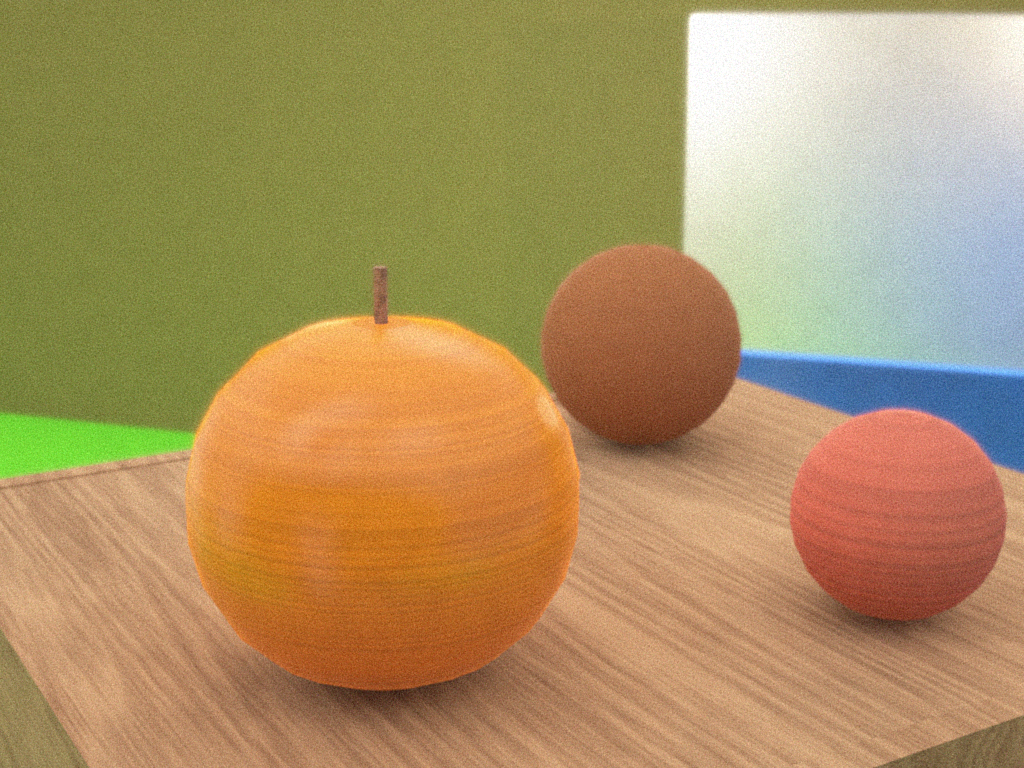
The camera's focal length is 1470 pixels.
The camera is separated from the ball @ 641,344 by 38.9 centimetres.
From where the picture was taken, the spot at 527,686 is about 27.2 centimetres away.
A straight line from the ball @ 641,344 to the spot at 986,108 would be 251.7 centimetres long.
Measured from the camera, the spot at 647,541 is 34.5 centimetres away.
